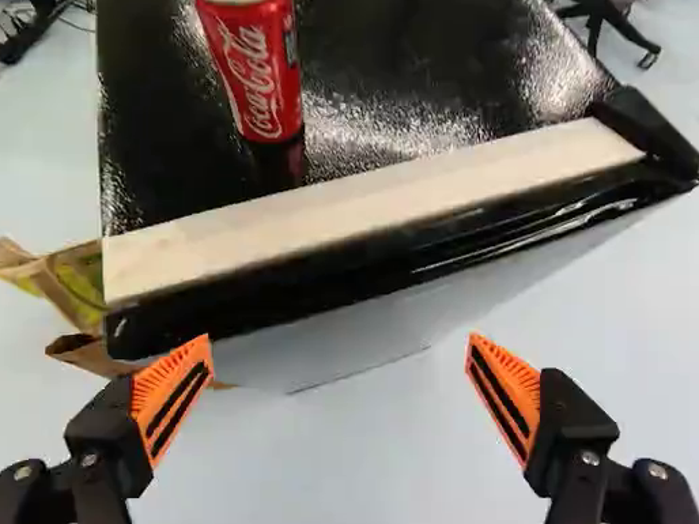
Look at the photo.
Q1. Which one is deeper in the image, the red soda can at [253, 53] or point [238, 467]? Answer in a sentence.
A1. Comparing point [238, 467] with the red soda can at [253, 53], the object at greater depth is point [238, 467].

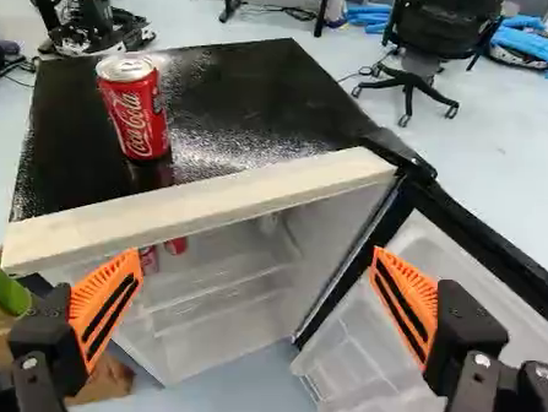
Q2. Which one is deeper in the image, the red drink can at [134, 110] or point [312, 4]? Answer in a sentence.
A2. Comparing point [312, 4] with the red drink can at [134, 110], the object at greater depth is point [312, 4].

